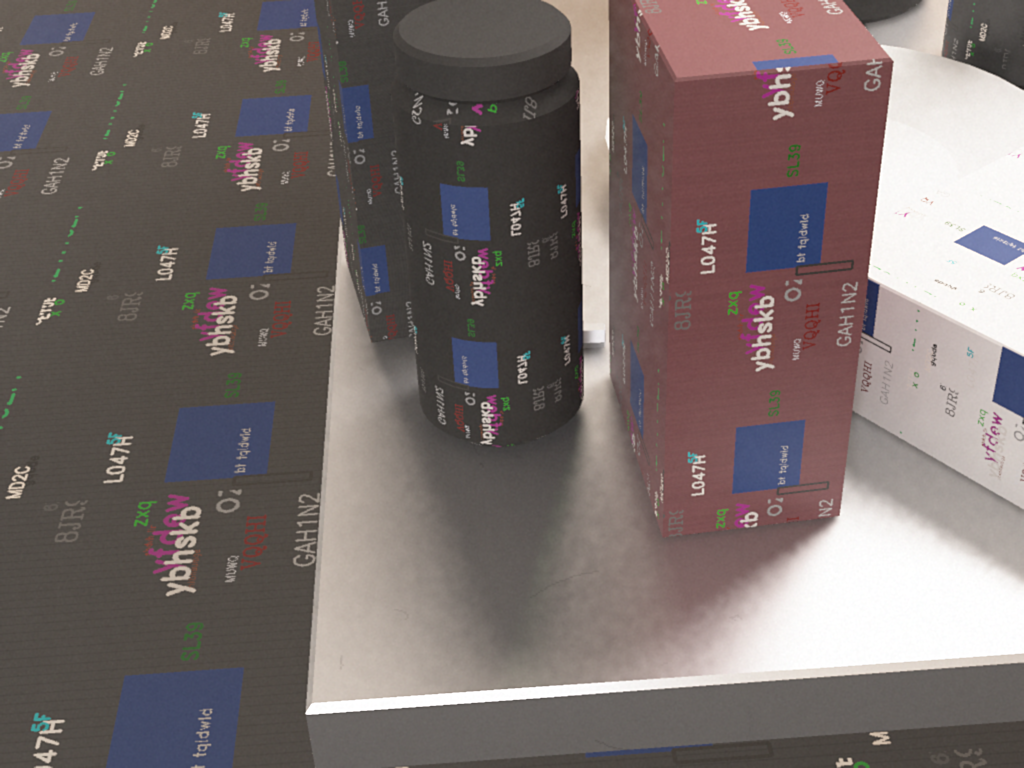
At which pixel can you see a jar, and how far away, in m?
(492,215), 0.466 m

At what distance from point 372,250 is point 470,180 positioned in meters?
0.109

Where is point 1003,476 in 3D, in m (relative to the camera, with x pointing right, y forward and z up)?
(0.162, 0.490, -0.031)

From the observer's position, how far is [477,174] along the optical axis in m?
0.458

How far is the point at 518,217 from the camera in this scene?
0.468m

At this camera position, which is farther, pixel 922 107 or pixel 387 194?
pixel 922 107

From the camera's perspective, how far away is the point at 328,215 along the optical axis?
1920 millimetres

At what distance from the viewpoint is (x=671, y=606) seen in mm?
460

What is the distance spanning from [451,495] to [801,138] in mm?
177

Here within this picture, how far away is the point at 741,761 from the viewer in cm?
117.8

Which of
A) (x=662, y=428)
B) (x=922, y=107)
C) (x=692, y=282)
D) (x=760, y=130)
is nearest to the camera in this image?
(x=760, y=130)

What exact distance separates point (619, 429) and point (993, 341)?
0.134 metres

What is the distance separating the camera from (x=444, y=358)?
1.659ft

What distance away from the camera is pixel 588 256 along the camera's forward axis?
2.072 ft

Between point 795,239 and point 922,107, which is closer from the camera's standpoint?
point 795,239

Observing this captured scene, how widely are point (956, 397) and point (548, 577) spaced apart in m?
0.149

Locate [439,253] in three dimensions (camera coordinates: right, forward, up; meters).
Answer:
(-0.023, 0.480, 0.042)

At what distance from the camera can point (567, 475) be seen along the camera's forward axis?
0.514 metres
